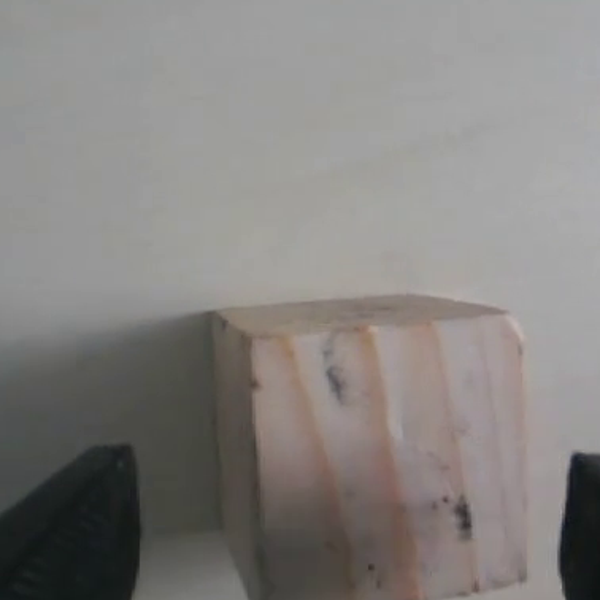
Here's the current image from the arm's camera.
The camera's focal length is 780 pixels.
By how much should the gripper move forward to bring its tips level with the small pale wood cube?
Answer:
0.9cm
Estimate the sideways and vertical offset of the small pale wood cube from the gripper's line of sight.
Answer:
Right by 0.1cm, then up by 1.1cm
